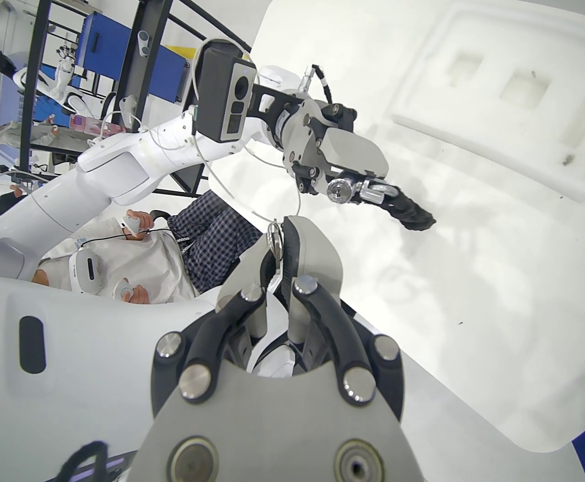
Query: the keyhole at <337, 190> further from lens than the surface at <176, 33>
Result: no
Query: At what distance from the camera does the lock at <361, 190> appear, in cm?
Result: roughly 16.0 centimeters
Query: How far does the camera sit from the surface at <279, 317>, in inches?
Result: roughly 19.7 inches
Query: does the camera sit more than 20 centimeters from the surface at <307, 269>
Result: no
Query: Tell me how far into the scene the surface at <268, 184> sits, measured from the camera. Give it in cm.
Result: roughly 59.2 centimeters
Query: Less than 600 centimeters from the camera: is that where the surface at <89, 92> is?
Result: yes
